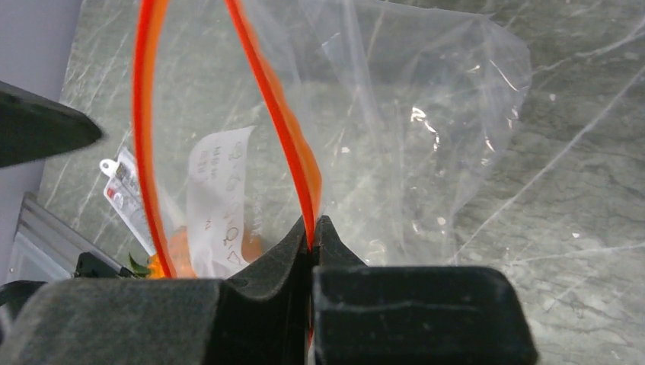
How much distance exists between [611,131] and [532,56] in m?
0.08

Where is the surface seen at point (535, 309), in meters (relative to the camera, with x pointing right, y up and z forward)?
(0.168, -0.100, 0.255)

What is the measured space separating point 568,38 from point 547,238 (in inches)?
6.14

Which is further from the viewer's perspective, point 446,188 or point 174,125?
point 174,125

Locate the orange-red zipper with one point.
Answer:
(268, 106)

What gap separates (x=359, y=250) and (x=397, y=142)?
0.357ft

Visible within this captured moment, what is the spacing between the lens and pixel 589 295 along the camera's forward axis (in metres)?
0.24

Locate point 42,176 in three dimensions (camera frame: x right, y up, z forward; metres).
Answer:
(-0.486, 0.011, 0.574)

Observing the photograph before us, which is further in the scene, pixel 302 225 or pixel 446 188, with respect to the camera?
pixel 446 188

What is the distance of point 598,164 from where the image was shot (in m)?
0.24

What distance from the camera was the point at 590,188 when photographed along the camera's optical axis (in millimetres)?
242

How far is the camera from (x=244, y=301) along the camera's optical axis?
0.143 feet

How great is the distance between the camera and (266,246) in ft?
1.19

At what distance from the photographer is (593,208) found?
0.24 meters

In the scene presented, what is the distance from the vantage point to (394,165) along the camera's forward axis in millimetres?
306

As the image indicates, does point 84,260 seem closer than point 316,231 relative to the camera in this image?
No

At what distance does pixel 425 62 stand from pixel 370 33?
0.206ft

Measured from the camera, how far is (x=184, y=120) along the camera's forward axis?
1.386 ft
